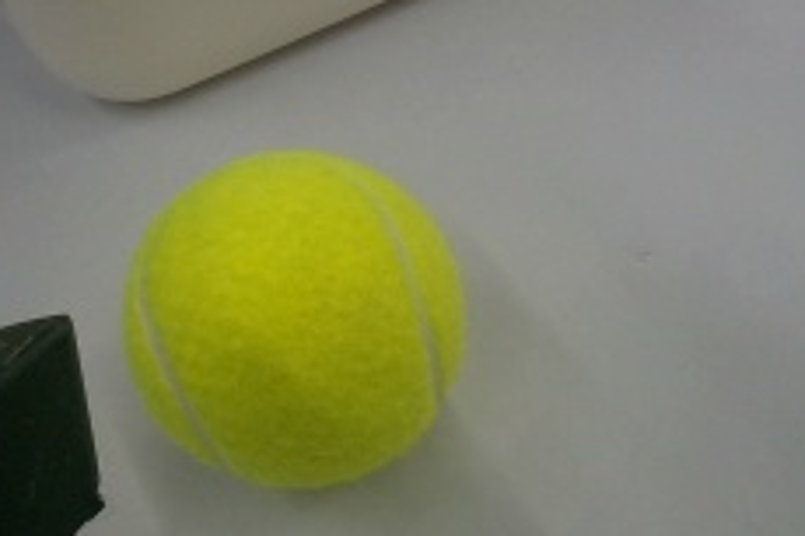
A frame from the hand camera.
Tell me the width of the fuzzy yellow-green tennis ball at x=292, y=317 in the real world. Answer in centimetres. 6.4
How far is the fuzzy yellow-green tennis ball at x=292, y=317 from where the picture was taken? Answer in centimetres. 12.6
